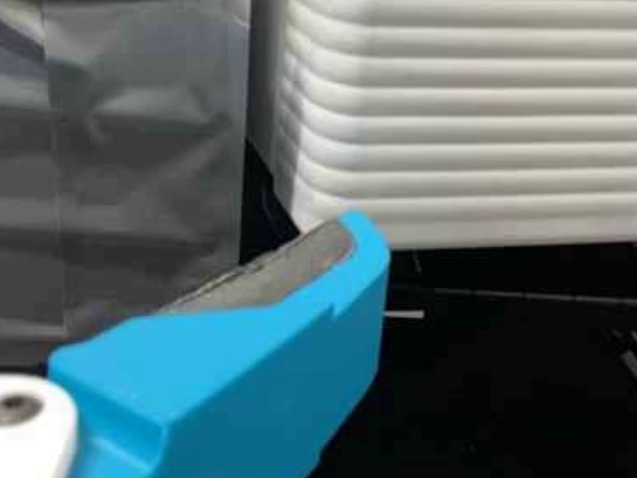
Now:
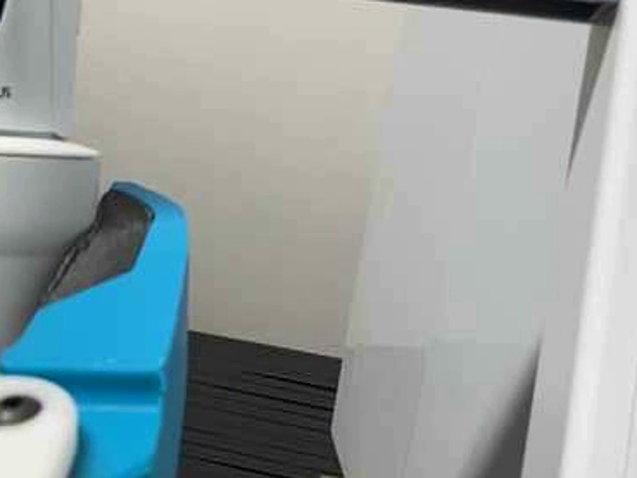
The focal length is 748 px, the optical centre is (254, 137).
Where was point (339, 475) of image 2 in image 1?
hidden
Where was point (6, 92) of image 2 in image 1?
out of view
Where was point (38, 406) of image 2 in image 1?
on the gripper
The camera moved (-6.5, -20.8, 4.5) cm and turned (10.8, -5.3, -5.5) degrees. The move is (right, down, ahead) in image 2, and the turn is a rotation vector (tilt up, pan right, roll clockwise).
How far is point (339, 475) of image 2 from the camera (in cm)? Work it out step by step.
Match in image 1: hidden, so can't triangulate
Depth ~ 53.9 cm
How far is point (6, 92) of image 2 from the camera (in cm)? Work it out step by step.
Match in image 1: out of view, so can't triangulate
Depth ~ 11.4 cm
